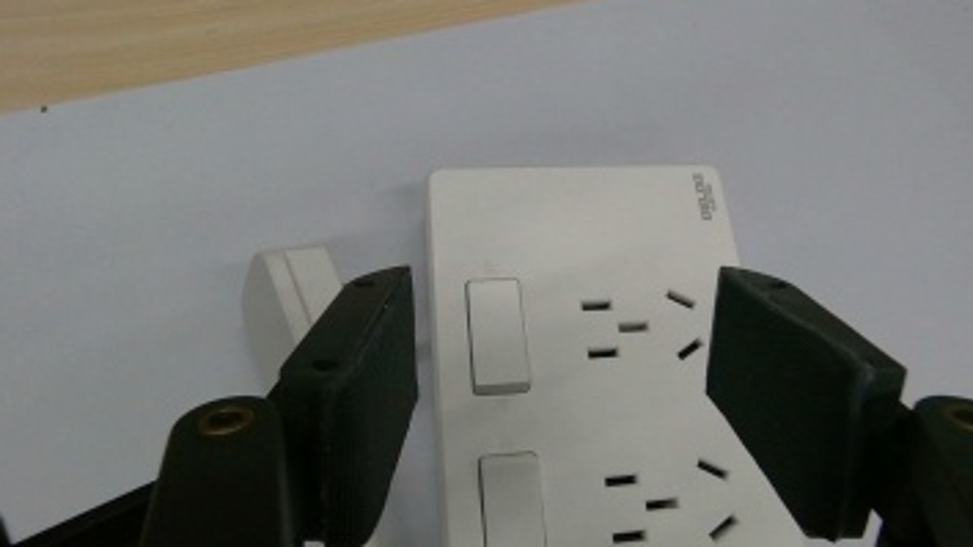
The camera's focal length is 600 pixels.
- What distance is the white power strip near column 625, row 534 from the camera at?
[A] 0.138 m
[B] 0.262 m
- A
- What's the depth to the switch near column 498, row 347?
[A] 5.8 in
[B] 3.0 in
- A
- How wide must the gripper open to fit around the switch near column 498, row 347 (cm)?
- 1.3 cm.
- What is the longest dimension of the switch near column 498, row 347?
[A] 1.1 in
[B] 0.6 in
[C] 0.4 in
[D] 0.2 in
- A
